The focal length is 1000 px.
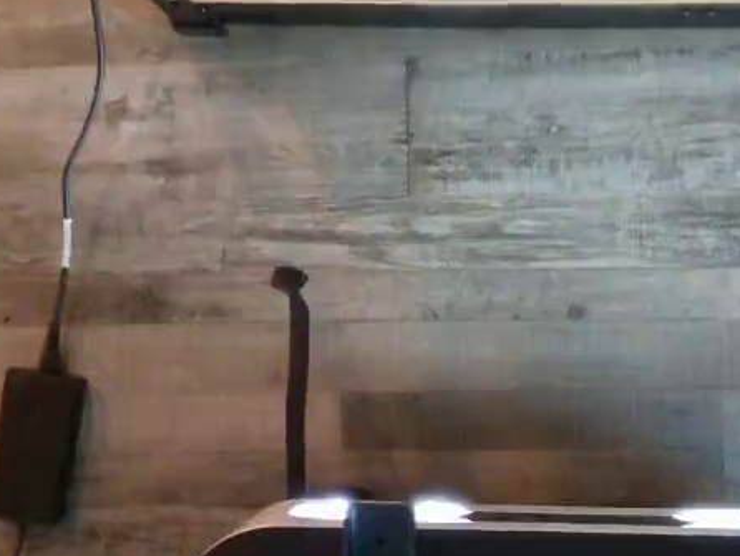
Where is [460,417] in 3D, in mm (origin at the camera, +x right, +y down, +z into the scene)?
(84, 129, 918)

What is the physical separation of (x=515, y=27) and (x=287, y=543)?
21.36 inches

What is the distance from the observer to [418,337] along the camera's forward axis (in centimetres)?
92.8

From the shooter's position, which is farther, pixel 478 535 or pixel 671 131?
pixel 671 131

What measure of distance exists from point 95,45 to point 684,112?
22.02 inches

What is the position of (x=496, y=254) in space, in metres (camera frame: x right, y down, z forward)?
(0.118, -0.022, 0.921)

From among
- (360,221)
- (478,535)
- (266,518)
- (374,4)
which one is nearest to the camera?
(478,535)

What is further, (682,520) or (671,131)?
(671,131)

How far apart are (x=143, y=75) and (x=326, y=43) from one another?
0.177 m

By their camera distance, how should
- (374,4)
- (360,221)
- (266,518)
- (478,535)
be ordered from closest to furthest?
1. (478,535)
2. (266,518)
3. (374,4)
4. (360,221)

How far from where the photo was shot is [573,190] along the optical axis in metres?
0.914

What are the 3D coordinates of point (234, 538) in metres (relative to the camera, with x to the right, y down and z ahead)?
(-0.081, 0.156, 0.606)

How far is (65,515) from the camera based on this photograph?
38.04 inches

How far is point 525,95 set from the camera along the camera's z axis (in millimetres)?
925

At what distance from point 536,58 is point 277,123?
250mm

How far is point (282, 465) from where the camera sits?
941 millimetres

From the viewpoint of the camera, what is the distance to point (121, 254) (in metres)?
0.974

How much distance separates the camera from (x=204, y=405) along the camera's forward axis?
955mm

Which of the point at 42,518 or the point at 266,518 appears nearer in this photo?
the point at 266,518

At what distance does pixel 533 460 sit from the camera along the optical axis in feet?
2.973

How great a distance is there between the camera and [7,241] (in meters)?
0.991

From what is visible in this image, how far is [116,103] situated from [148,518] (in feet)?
1.292

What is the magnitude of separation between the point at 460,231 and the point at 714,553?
1.420 ft
